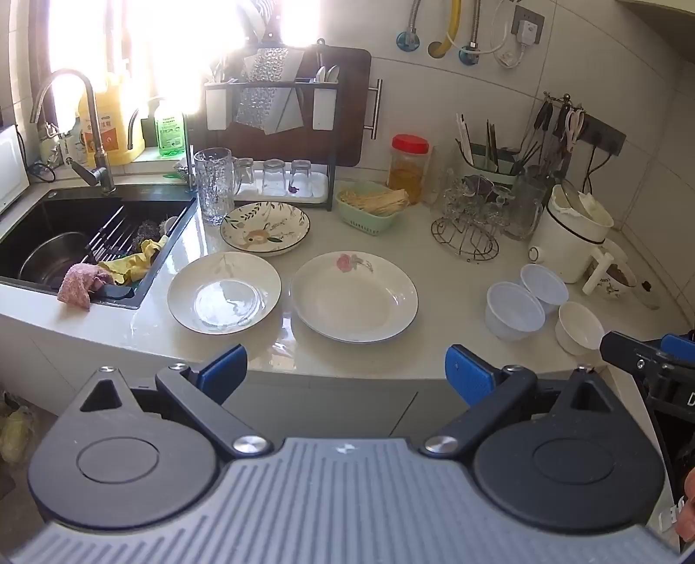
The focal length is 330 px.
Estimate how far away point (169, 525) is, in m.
0.034
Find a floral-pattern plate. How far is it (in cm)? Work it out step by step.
Location: (261, 227)
Edge pixels: (220, 229), (309, 229)
Apparent size = 309 - 220 = 89 px
Physical size ≈ 18.3 cm
Depth = focal length * physical size / apparent size = 330 * 18.3 / 89 = 67.9 cm
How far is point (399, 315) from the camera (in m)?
0.507
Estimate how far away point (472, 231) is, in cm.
76.0
